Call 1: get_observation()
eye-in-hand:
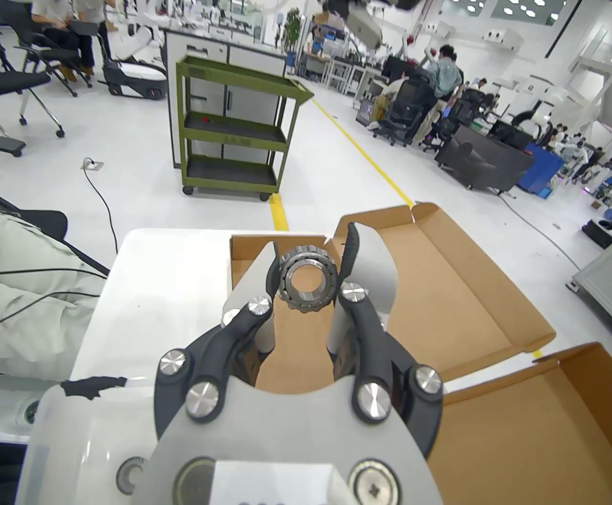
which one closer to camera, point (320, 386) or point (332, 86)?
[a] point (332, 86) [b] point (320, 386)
b

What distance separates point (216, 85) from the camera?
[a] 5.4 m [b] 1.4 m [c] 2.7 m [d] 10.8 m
b

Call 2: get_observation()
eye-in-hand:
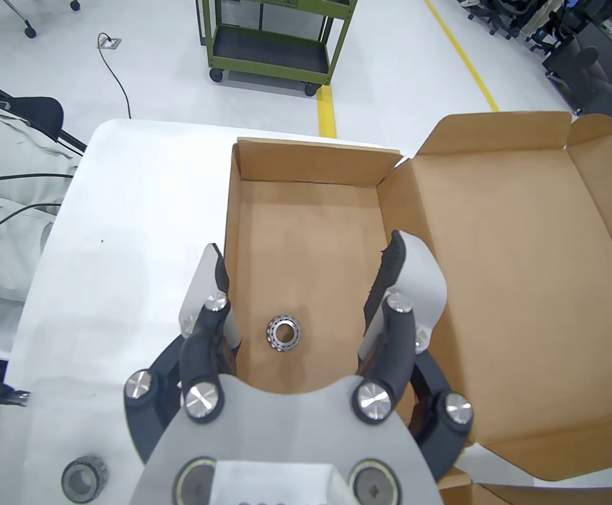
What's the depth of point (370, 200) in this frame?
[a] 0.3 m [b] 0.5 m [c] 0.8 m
a

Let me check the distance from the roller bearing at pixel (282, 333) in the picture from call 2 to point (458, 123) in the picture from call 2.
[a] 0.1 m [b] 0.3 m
b

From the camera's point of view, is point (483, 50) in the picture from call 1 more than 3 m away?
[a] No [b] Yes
b

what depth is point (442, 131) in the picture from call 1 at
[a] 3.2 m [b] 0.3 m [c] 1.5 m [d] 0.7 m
a

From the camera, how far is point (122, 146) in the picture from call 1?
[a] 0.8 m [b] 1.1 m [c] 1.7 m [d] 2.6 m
c

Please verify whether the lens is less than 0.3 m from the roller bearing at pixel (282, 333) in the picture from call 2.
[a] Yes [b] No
a

